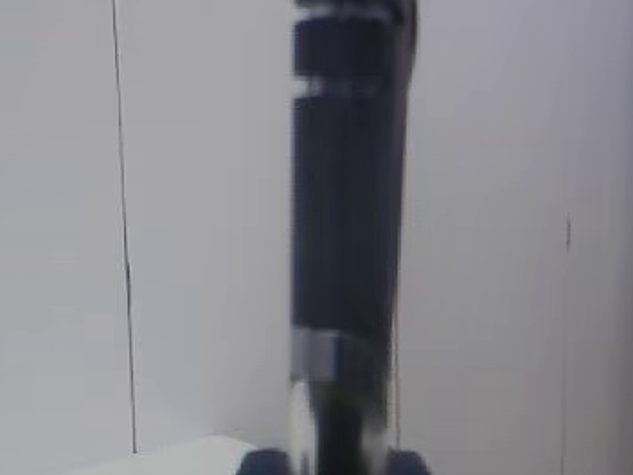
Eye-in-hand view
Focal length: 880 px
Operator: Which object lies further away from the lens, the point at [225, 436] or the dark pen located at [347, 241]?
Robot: The point at [225, 436].
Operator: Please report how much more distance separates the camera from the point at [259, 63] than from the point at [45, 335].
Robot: 0.14 m.
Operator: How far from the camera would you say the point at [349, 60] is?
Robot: 0.08 m.
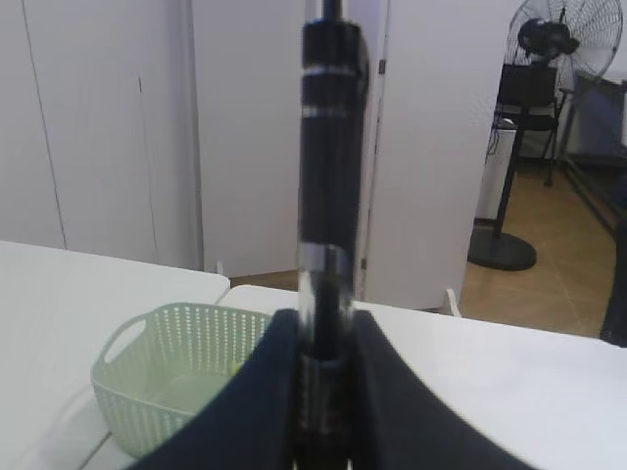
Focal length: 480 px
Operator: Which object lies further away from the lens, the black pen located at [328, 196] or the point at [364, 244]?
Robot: The point at [364, 244].
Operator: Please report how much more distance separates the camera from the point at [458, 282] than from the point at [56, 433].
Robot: 1.42 m.
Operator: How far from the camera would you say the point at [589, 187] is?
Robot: 3.53 m.
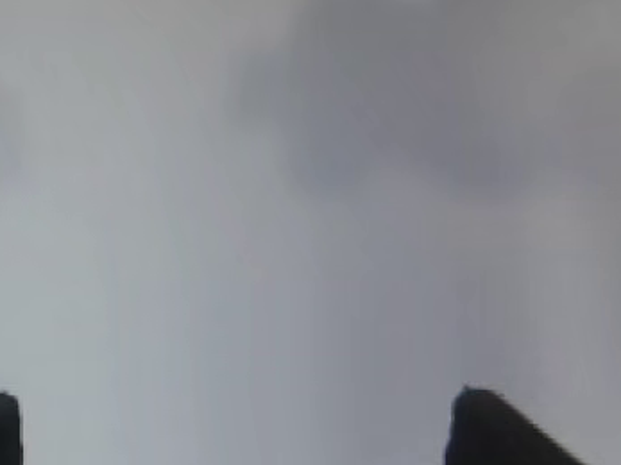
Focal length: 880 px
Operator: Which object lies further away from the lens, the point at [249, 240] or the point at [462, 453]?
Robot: The point at [249, 240].
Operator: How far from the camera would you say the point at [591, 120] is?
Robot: 0.31 m.
